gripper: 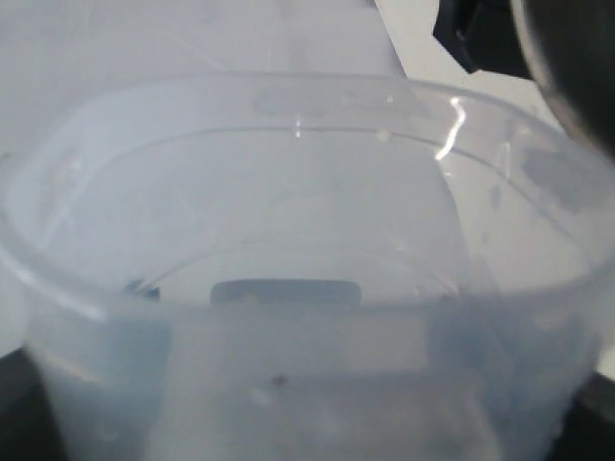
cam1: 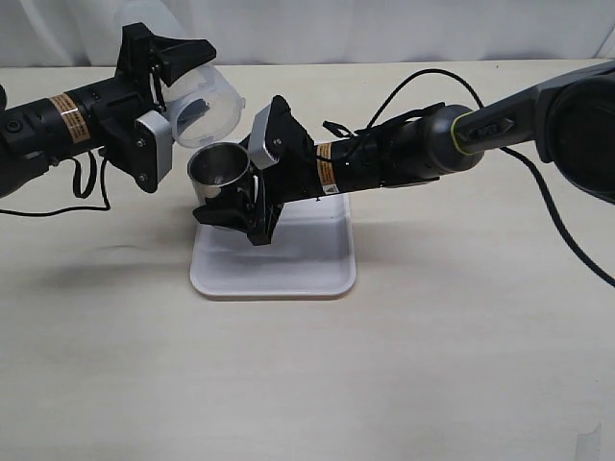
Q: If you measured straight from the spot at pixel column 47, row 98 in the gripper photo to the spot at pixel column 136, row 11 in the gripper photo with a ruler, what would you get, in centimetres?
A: 16.8 centimeters
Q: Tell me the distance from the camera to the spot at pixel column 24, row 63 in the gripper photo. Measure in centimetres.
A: 59.7 centimeters
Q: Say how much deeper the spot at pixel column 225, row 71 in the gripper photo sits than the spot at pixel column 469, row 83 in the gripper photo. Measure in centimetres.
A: 18.2 centimeters
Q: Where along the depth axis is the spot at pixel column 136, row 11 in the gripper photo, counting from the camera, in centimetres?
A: 63.8 centimeters
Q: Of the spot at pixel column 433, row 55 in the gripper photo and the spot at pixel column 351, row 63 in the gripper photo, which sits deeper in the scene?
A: the spot at pixel column 351, row 63 in the gripper photo
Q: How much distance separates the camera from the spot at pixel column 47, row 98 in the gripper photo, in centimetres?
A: 56.7 centimeters
